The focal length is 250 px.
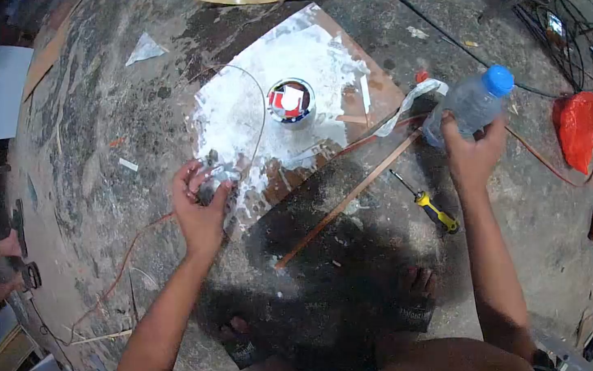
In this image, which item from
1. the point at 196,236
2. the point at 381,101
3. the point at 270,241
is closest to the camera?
the point at 196,236

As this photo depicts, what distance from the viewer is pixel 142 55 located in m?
0.469

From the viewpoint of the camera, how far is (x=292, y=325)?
462 mm

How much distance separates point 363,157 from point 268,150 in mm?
167

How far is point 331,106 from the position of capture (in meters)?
0.422

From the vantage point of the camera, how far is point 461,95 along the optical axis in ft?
0.766

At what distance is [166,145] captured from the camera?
0.475 meters

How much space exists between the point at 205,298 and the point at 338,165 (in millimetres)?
396

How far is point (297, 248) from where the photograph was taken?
456mm

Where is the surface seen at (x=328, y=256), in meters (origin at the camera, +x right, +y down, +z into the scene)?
(0.059, 0.131, 0.449)

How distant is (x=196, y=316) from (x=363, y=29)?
70.4 cm

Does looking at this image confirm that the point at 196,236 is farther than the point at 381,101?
No

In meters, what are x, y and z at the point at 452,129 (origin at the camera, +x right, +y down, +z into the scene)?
(0.198, -0.078, 0.273)

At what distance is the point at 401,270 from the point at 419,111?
11.97 inches

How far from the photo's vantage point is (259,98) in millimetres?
438

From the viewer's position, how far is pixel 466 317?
17.00 inches

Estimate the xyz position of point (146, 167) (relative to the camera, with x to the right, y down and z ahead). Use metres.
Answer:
(-0.336, -0.049, 0.484)

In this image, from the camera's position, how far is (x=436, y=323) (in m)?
0.445

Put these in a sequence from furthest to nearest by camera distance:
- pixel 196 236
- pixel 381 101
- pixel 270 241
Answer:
pixel 270 241 → pixel 381 101 → pixel 196 236

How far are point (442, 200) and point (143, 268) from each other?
68.2cm

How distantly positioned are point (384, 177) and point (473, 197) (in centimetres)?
17.3

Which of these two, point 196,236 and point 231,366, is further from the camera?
point 231,366
